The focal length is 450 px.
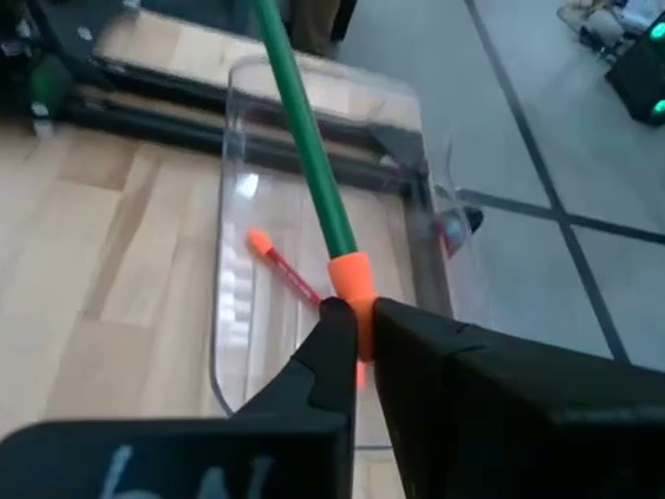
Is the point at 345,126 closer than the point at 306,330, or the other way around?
the point at 306,330

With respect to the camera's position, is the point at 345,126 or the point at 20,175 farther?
the point at 345,126

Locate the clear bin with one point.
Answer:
(233, 165)

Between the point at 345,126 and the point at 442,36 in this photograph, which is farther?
the point at 442,36

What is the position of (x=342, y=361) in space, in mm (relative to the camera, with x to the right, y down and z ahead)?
(2, 18, 73)

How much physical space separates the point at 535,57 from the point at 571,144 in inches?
33.60

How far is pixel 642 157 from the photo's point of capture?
2.578 metres

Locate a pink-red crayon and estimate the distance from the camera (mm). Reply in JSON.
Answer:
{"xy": [284, 272], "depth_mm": 339}

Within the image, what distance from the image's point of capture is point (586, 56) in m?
3.202

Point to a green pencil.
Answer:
[304,153]

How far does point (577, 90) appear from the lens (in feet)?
9.252

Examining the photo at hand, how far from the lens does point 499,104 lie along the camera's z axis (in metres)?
2.390

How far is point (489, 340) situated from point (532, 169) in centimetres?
230.3

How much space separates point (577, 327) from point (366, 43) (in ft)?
5.477

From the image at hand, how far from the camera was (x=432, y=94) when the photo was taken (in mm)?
2229

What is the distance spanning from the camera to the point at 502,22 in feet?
9.991

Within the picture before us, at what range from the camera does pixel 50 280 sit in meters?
0.289

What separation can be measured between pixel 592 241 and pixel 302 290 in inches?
79.25

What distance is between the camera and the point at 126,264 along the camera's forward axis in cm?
31.2

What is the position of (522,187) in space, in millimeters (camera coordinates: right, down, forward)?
(867, -281, 2035)
